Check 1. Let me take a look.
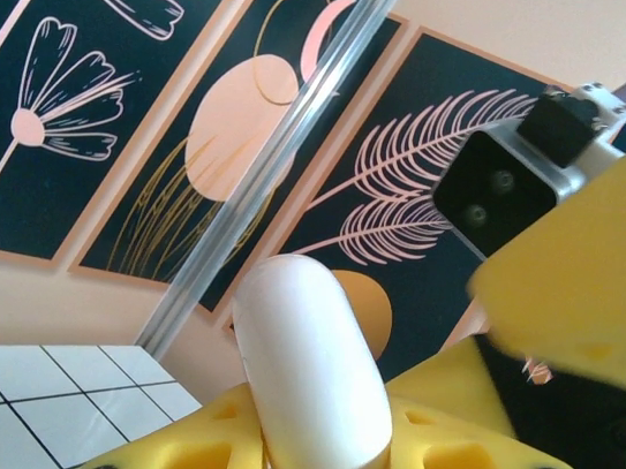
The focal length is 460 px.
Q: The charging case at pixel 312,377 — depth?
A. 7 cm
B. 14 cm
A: A
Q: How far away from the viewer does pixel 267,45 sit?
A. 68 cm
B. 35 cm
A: A
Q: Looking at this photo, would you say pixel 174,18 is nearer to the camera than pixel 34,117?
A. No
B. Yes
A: A
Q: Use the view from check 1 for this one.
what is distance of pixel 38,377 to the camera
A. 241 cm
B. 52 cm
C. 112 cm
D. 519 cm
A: B
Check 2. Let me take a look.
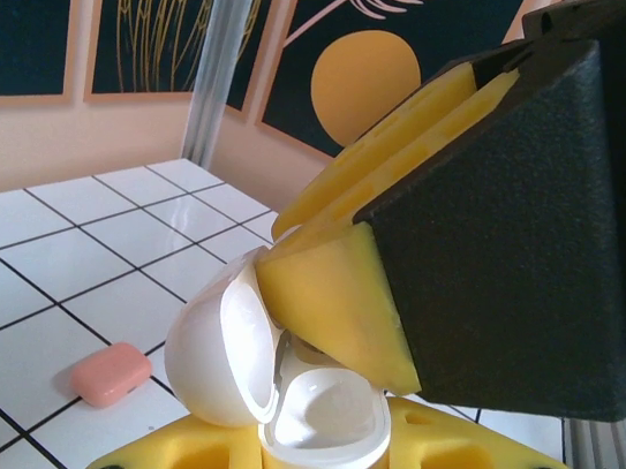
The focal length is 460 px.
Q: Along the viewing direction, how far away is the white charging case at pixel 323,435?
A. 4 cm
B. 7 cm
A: B
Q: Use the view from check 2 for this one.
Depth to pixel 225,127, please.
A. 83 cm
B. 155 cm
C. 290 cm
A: A
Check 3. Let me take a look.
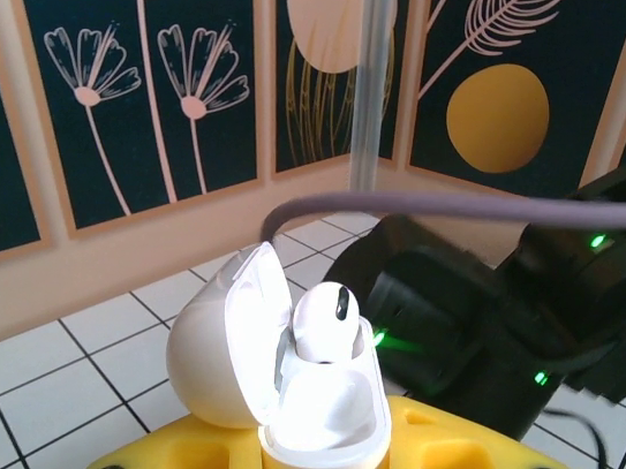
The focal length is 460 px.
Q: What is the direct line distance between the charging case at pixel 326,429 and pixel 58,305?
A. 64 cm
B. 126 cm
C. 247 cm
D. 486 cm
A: A
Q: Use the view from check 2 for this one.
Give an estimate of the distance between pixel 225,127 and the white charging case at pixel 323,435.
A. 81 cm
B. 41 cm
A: A
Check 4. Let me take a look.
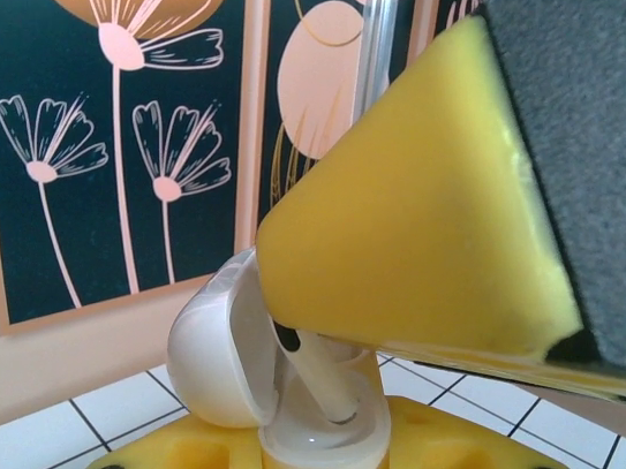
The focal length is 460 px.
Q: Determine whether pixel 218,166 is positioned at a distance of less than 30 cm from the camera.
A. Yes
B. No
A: B
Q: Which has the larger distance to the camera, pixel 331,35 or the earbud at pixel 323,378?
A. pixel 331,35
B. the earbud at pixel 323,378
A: A
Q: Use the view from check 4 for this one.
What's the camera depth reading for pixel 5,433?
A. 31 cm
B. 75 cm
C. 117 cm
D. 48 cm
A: D
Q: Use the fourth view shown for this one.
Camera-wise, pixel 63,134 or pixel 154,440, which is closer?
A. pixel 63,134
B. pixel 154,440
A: B
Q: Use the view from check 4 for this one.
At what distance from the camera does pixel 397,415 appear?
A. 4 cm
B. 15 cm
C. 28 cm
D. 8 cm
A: D
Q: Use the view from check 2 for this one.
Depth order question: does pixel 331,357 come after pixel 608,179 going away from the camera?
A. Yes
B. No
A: A
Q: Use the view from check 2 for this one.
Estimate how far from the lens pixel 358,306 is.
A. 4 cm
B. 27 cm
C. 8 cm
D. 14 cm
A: C
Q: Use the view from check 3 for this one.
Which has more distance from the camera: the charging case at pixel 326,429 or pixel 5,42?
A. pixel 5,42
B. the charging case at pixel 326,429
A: A
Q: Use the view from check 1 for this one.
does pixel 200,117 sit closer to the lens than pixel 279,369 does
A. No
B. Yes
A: A
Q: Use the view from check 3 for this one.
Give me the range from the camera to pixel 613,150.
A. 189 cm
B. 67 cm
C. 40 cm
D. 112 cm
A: B
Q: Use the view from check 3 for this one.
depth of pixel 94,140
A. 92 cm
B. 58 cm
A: B
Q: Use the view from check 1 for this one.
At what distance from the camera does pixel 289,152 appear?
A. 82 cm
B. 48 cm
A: A
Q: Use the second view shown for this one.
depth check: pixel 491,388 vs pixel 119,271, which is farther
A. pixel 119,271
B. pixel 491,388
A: A
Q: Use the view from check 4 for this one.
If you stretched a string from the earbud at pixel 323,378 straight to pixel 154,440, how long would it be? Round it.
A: 3 cm
